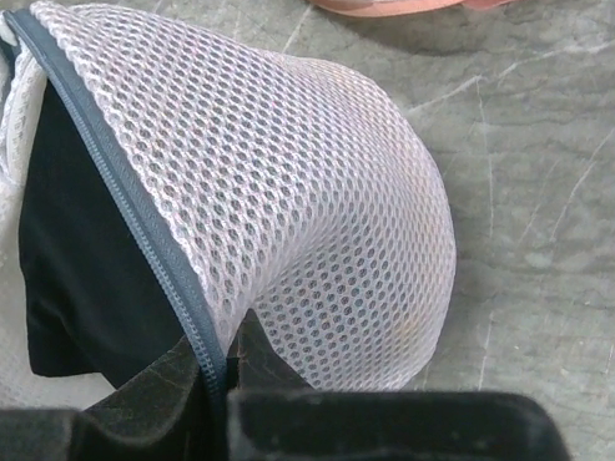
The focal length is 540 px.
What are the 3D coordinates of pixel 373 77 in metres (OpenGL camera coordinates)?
(0.029, 0.069, -0.254)

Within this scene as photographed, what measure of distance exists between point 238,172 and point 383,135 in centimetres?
7.1

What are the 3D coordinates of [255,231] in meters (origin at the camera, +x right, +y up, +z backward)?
(-0.012, 0.000, -0.117)

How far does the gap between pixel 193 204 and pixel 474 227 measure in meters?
0.163

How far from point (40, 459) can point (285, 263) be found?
0.328 feet

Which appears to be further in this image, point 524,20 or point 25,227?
point 524,20

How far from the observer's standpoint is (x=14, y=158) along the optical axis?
0.189m

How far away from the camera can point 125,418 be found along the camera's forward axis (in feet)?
0.233

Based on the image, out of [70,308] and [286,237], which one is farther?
[70,308]

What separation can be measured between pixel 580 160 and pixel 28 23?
208 millimetres

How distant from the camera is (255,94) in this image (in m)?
0.140

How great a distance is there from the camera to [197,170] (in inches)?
4.54

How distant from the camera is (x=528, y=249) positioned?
0.237m

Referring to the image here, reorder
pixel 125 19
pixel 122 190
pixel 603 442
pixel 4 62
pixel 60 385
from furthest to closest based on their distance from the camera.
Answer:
pixel 603 442 > pixel 60 385 > pixel 4 62 > pixel 125 19 > pixel 122 190

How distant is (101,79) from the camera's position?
0.378 ft

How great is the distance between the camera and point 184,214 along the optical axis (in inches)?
4.25

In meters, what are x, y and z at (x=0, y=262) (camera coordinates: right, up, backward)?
(-0.121, -0.012, -0.200)

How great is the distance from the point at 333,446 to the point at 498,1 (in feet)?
0.755

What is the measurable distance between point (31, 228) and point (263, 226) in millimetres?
130

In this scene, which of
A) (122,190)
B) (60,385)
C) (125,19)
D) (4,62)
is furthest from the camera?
(60,385)

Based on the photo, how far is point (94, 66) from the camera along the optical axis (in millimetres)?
117

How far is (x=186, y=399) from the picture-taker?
8.0 centimetres

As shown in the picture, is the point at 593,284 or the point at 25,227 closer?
the point at 25,227
